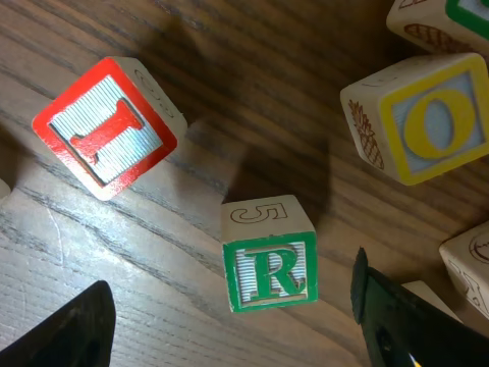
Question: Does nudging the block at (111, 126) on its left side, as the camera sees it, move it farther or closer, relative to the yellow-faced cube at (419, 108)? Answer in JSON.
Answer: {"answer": "closer"}

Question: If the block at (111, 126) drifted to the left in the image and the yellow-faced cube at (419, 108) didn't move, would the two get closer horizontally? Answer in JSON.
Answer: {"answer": "no"}

